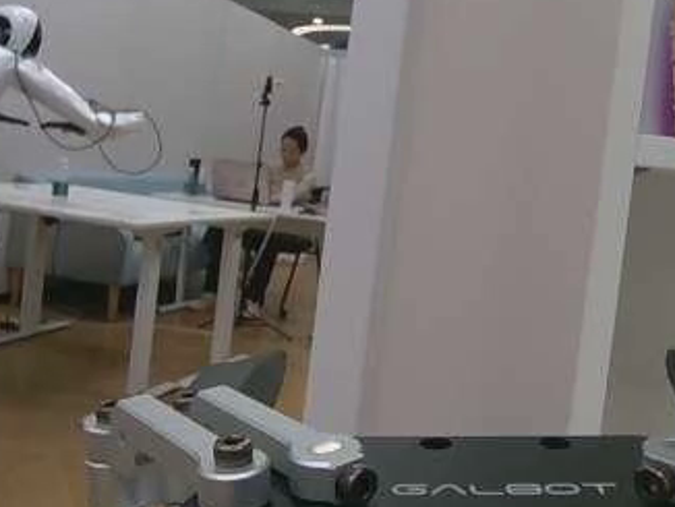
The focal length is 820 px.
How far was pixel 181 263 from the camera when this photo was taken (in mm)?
4807

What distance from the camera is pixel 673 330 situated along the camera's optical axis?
66.9cm

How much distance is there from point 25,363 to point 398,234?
319.2 cm

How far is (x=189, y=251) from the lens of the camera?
16.315 ft

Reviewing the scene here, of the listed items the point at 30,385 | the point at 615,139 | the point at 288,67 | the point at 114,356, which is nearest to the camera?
the point at 615,139

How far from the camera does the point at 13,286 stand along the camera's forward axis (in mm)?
4487

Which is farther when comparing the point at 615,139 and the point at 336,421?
the point at 336,421

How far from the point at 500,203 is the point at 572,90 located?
11.9cm

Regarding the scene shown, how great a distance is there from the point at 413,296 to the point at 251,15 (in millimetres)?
5968

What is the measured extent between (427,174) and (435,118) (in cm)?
5.1

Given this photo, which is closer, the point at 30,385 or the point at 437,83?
the point at 437,83

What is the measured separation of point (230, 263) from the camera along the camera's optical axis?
3619 mm

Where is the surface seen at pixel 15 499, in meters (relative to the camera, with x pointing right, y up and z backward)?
(-0.869, -0.665, -2.407)

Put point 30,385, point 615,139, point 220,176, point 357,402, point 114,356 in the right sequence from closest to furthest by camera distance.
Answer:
point 615,139, point 357,402, point 30,385, point 114,356, point 220,176

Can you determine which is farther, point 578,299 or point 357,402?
point 357,402

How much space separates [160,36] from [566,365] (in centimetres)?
520.6

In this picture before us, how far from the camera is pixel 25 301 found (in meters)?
3.92

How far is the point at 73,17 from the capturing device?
15.560 ft

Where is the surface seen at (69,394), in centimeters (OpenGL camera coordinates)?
(-100.8, -52.4, -329.1)

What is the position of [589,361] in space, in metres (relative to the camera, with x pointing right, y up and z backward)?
(0.144, -0.061, -0.459)

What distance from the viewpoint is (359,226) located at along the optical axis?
750 mm

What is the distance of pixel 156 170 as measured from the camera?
5.51 metres

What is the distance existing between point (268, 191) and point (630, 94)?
156.83 inches
